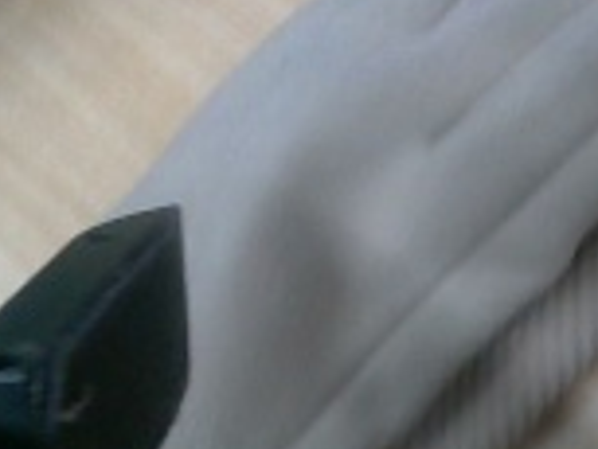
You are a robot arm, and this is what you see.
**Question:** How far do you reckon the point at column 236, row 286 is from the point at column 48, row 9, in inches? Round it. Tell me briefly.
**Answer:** 6 inches

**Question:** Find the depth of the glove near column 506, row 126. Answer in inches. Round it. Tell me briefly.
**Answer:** About 6 inches from the camera.

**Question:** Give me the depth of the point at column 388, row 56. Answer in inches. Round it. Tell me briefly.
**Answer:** Roughly 6 inches from the viewpoint.

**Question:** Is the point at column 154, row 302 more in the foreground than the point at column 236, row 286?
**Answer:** Yes

